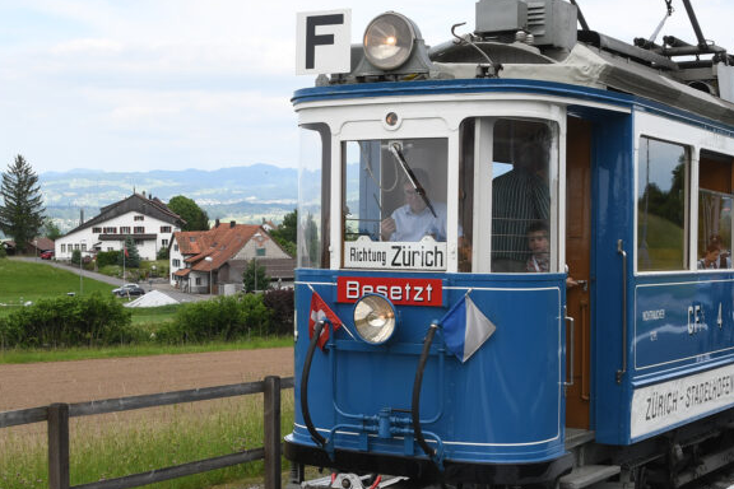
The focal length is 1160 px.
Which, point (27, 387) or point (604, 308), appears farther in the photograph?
point (27, 387)

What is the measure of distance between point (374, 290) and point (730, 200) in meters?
3.81

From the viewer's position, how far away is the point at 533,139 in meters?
7.17

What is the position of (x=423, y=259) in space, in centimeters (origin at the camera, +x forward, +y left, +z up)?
(695, -34, -9)

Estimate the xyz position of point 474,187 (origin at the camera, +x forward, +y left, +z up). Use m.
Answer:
(6.93, -0.64, 0.34)

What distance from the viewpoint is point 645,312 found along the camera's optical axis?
25.8 ft

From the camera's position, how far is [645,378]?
25.9 ft

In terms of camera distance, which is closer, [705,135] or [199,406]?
[705,135]

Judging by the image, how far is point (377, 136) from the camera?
718 centimetres

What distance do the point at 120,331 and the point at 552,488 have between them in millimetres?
32356

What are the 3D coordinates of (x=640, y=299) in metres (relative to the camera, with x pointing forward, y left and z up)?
(7.78, -1.80, -0.36)

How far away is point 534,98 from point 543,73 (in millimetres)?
402

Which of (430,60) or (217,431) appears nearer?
(430,60)

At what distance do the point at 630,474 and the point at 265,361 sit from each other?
2380cm

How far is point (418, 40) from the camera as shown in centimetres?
725

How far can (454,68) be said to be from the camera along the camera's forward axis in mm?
7365

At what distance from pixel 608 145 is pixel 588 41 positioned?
1.17 metres

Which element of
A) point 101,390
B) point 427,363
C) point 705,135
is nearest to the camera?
point 427,363

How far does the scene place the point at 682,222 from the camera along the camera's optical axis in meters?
8.46

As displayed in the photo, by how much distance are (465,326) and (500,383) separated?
392 millimetres

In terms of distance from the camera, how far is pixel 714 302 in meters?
9.11

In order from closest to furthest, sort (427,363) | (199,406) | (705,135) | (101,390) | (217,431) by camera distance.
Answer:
(427,363), (705,135), (217,431), (199,406), (101,390)

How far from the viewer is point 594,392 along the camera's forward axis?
25.5 feet
